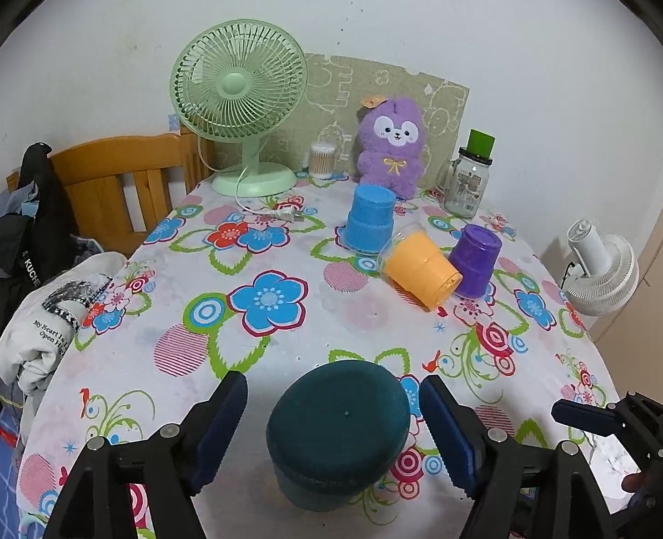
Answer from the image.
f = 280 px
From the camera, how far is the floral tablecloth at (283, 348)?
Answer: 242 mm.
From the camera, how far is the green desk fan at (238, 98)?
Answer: 346 mm.
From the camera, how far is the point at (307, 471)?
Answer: 77 mm.
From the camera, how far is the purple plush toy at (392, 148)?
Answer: 506 mm.
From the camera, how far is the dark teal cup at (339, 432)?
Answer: 89 mm.
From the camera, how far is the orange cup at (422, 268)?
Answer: 284 mm.
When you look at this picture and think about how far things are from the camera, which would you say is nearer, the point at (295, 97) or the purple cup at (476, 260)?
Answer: The purple cup at (476, 260).
